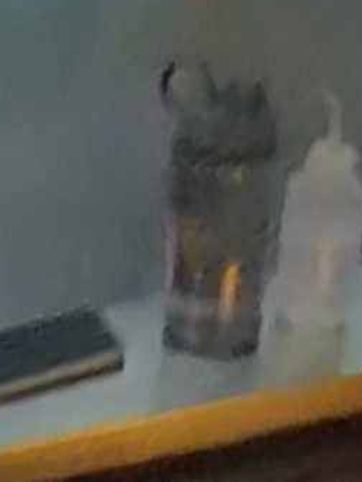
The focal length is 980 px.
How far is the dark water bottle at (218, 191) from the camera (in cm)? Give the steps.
Edge pixels: (204, 63), (208, 357)
Real size: about 25.5 cm
Size in pixels = sqrt((208 - 204)^2 + (357 - 63)^2) = 294 px
Distance = focal length * real size / size in pixels = 980 * 25.5 / 294 = 85.0 cm
